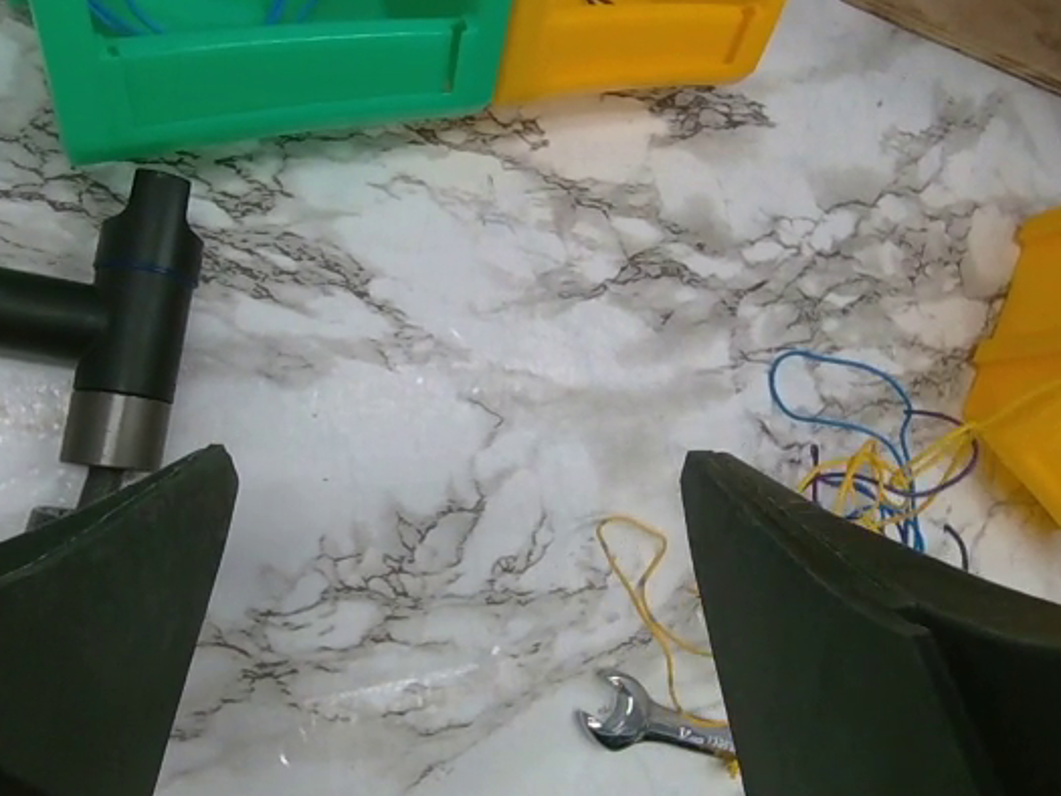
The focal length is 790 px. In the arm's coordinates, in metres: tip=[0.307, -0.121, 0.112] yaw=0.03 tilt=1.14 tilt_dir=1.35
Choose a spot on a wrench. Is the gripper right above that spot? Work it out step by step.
Wrench: pixel (637, 718)
Spot straight below the gripper: (321, 495)
Error right in the picture ≈ 0.112 m
Error up in the picture ≈ -0.073 m
Picture right, in the arm's axes = (cos(yaw), sin(yaw)) = (cos(0.03), sin(0.03)) = (1.000, 0.030)
Picture up, in the arm's axes = (-sin(yaw), cos(yaw)) = (-0.030, 1.000)
Move = error right * picture right + error up * picture up = 0.112 * (1.000, 0.030) + (-0.073) * (-0.030, 1.000) = (0.114, -0.070) m
Target = tip + move = (0.307, -0.121) + (0.114, -0.070) = (0.421, -0.191) m
Distance to move = sqrt(0.114^2 + (-0.070)^2) = 0.134 m
Lined up (within 0.02 m)? 0.134 >= 0.02, so no
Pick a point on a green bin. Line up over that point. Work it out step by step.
Green bin: pixel (403, 39)
Spot straight below the gripper: (321, 495)
Error right in the picture ≈ 0.004 m
Error up in the picture ≈ 0.120 m
Picture right, in the arm's axes = (cos(yaw), sin(yaw)) = (cos(0.03), sin(0.03)) = (1.000, 0.030)
Picture up, in the arm's axes = (-sin(yaw), cos(yaw)) = (-0.030, 1.000)
Move = error right * picture right + error up * picture up = 0.004 * (1.000, 0.030) + 0.120 * (-0.030, 1.000) = (0.000, 0.120) m
Target = tip + move = (0.307, -0.121) + (0.000, 0.120) = (0.307, -0.001) m
Distance to move = sqrt(0.000^2 + 0.120^2) = 0.120 m
Lined up to begin with (within 0.02 m)? 0.120 >= 0.02, so no
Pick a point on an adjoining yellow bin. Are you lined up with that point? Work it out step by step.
Adjoining yellow bin: pixel (696, 9)
Spot straight below the gripper: (321, 495)
Error right in the picture ≈ 0.108 m
Error up in the picture ≈ 0.164 m
Picture right, in the arm's axes = (cos(yaw), sin(yaw)) = (cos(0.03), sin(0.03)) = (1.000, 0.030)
Picture up, in the arm's axes = (-sin(yaw), cos(yaw)) = (-0.030, 1.000)
Move = error right * picture right + error up * picture up = 0.108 * (1.000, 0.030) + 0.164 * (-0.030, 1.000) = (0.103, 0.167) m
Target = tip + move = (0.307, -0.121) + (0.103, 0.167) = (0.410, 0.046) m
Distance to move = sqrt(0.103^2 + 0.167^2) = 0.196 m
Lined up (within 0.02 m)? 0.196 >= 0.02, so no
